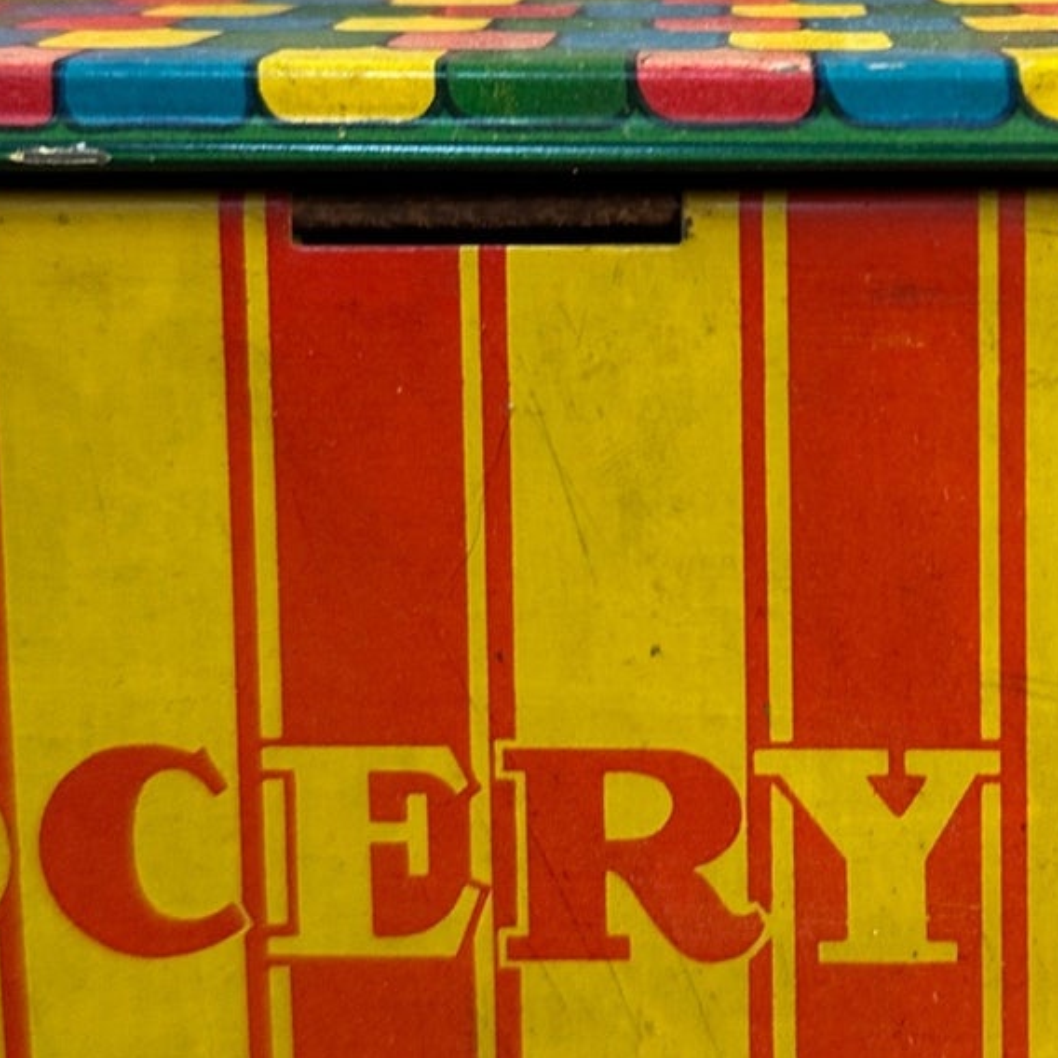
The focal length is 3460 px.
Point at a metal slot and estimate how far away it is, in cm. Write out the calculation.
Location: (490, 217)
Endpoints: (287, 220), (680, 217)
Span in the image = sqrt((680 - 287)^2 + (220 - 217)^2) = 393 px
True span ≈ 4.4 cm
Depth = focal length * true span / span in the image = 3460 * 4.4 / 393 = 38.7 cm
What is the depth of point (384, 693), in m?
0.40
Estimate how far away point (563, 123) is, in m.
0.38
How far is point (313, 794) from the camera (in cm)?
39.7
